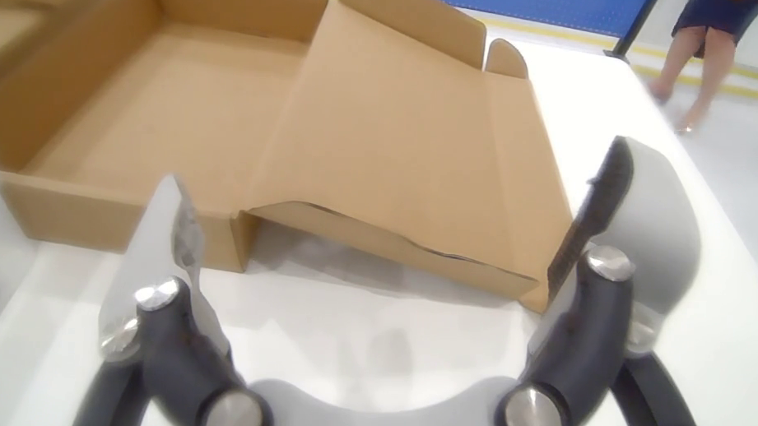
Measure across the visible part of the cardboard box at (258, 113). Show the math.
Actual size: about 49.3 cm
Opposite edges: (3, 79), (551, 152)
Size in the image = sqrt((551 - 3)^2 + (152 - 79)^2) = 553 px
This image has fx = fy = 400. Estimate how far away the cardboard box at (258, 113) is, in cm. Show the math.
Depth = focal length * actual size / size in the image = 400 * 49.3 / 553 = 35.7 cm
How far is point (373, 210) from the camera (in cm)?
28.0
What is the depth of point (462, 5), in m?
2.370
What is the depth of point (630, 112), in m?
0.507
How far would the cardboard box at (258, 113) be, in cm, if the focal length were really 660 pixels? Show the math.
Depth = focal length * actual size / size in the image = 660 * 49.3 / 553 = 58.8 cm
